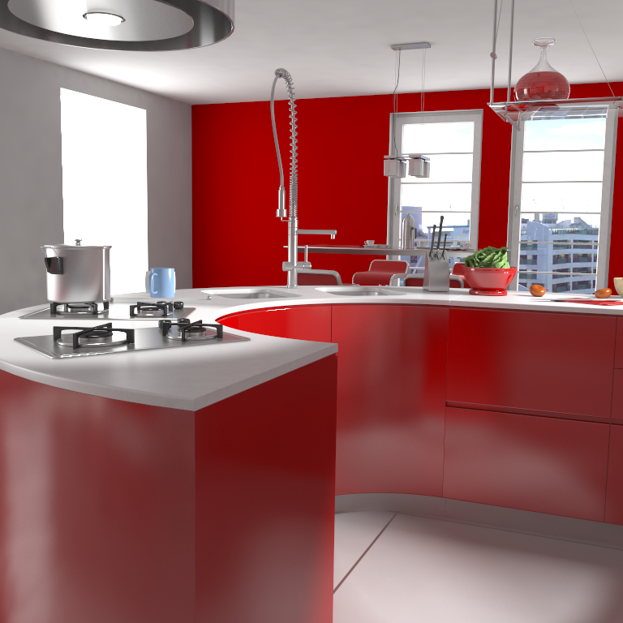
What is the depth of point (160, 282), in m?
2.544
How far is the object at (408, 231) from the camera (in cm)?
582.0
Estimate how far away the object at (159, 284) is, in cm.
245.9
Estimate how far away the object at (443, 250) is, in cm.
549.3
